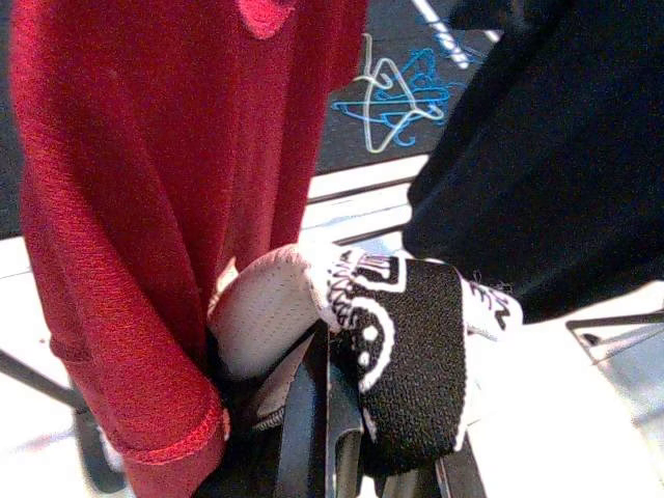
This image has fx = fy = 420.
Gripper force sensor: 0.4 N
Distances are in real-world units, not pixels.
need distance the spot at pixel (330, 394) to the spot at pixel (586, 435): It comes to 41.8 inches.
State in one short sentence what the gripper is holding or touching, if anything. The gripper is holding a black-and-white knitted item that looks like a sock.
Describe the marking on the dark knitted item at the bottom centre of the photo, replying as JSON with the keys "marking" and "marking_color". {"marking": "curved outline with two dots inside", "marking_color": "white"}
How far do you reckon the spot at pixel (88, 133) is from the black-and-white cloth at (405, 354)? Approximately 3.2 inches.
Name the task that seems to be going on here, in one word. Laundry
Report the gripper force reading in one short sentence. The gripper force sensor reads 0.4 N.
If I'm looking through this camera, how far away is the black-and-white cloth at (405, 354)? It's about 2.7 inches away.
